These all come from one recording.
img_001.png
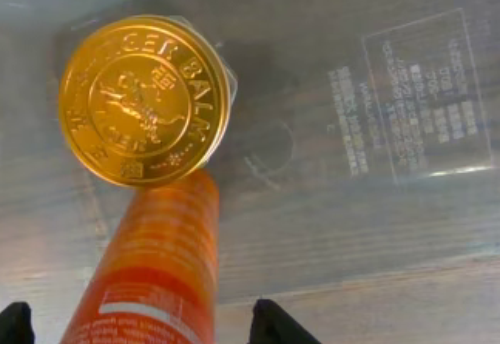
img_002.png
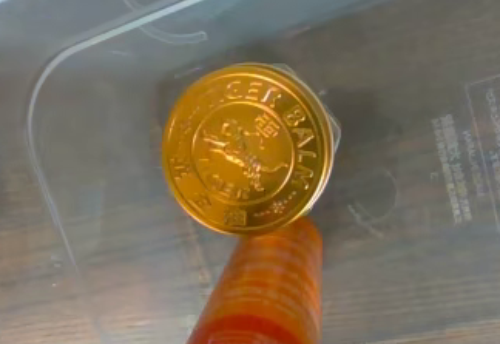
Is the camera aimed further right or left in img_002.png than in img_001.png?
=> Left.
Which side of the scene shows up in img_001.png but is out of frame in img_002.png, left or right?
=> Right.
